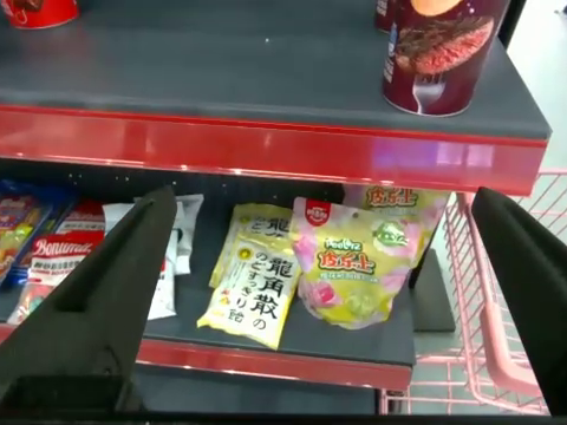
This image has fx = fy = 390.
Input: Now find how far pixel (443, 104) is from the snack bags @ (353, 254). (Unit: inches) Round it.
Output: Straight line: 12in.
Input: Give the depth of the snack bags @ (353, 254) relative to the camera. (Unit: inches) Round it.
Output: Maybe 21in.
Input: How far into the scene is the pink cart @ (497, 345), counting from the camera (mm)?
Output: It's about 353mm away.
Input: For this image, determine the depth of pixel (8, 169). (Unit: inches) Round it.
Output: Looks like 31in.
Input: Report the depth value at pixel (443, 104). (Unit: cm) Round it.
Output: It's roughly 26cm from the lens.
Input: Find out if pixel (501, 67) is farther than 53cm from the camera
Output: nope
